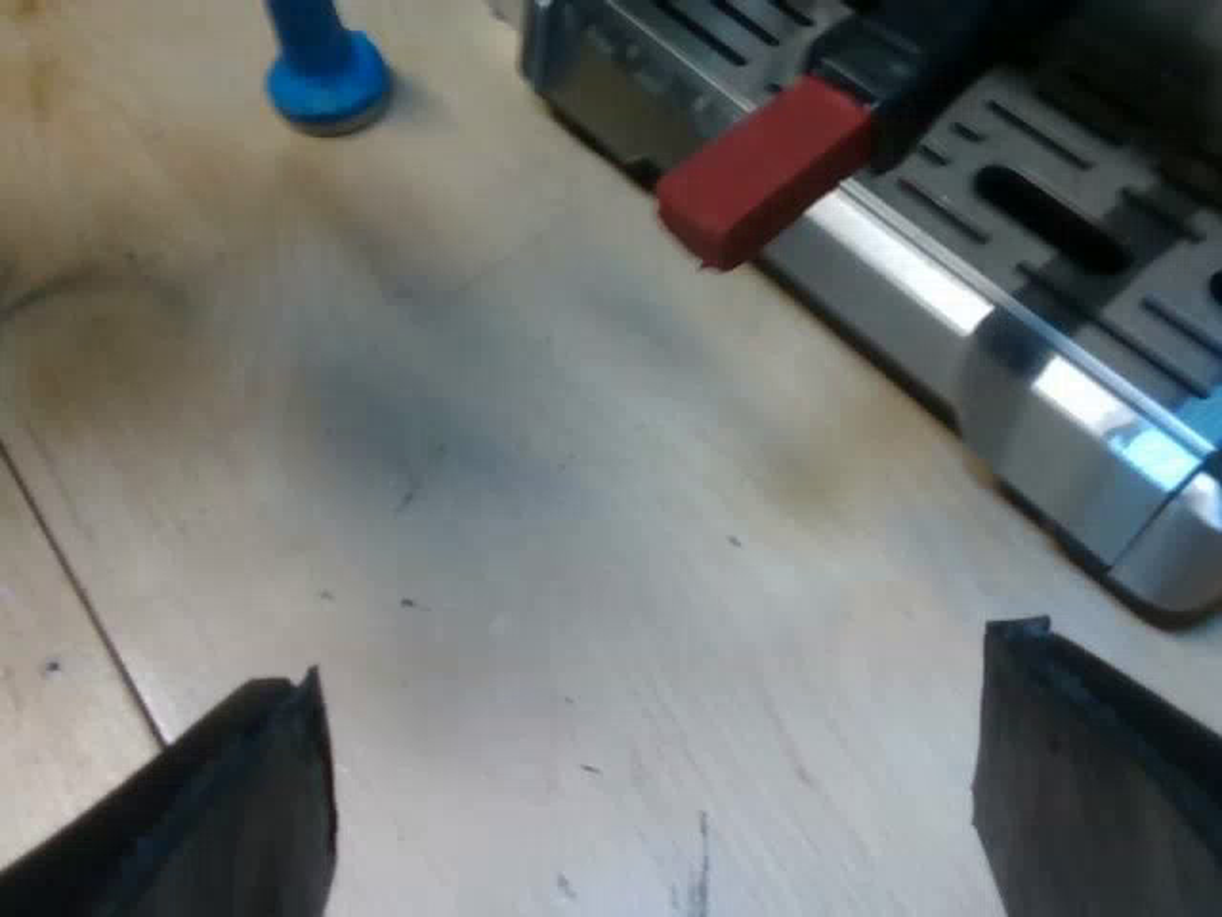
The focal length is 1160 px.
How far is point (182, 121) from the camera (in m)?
0.491
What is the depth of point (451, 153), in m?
0.473
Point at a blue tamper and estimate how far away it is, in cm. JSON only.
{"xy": [321, 69], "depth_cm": 46.9}
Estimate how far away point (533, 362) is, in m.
0.415
